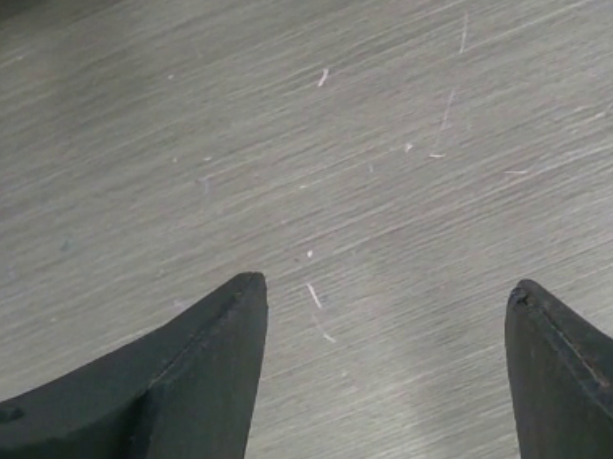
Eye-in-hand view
I'd like the distance from the camera to the spot at [135, 231]. Give it in m. 0.453
Where along the depth axis is the spot at [287, 409], counting from the camera, in m? 0.408
Find the distance between the spot at [308, 73] and the camera. Give it in m. 0.446
